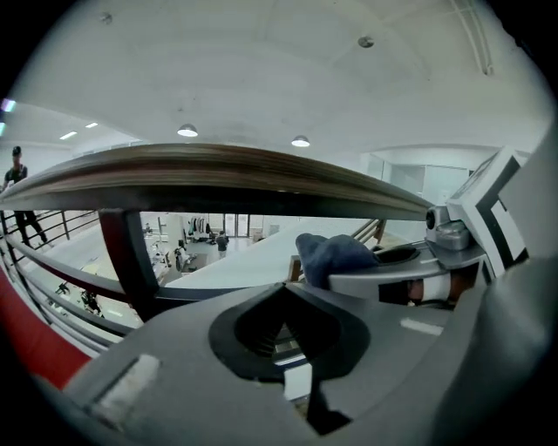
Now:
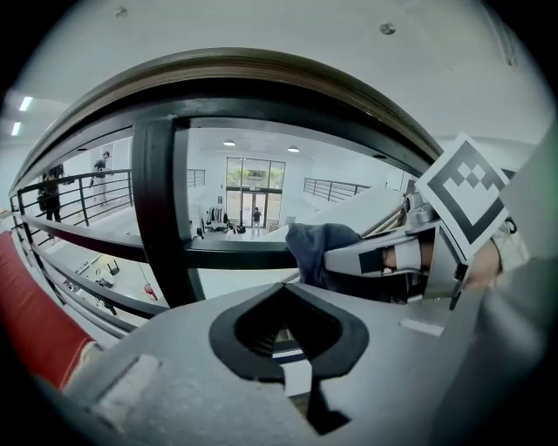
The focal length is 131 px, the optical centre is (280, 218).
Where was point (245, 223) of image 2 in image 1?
[228, 233]
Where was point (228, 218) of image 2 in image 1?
[211, 228]
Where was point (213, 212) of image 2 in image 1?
[195, 223]
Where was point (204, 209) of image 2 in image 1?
[186, 219]
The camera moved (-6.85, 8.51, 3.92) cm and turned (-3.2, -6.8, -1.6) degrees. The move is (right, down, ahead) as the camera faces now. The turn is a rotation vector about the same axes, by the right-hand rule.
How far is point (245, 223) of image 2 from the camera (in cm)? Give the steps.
Match in image 1: (228, 233)
Lens distortion: small
Without the rotation = (228, 233) rotated by (3.2, 6.8, 1.6) degrees = (245, 224)
Disparity in y = 224 - 223 = 1 px, too small to triangulate
Depth by eye ≈ 822.1 cm
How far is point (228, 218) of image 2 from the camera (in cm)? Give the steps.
Match in image 1: (211, 228)
Lens distortion: small
Without the rotation = (211, 228) rotated by (3.2, 6.8, 1.6) degrees = (230, 219)
Disparity in x = 230 - 228 = 2 px, too small to triangulate
Depth by eye ≈ 790.3 cm
